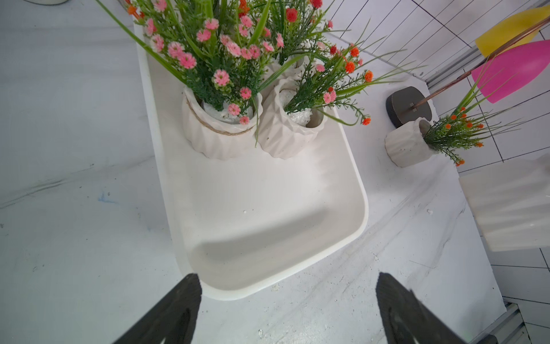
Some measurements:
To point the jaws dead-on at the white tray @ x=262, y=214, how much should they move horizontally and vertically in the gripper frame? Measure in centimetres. You'd move 3.2 centimetres to the left and 8.7 centimetres down.
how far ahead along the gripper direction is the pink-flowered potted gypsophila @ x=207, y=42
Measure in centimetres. 10.2 centimetres more.
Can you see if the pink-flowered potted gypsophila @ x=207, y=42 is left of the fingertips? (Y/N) Y.
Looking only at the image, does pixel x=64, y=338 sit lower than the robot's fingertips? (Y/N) Y.
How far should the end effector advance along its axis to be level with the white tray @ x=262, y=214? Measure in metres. The white tray @ x=262, y=214: 0.160 metres.
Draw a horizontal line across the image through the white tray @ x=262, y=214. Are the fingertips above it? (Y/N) N.
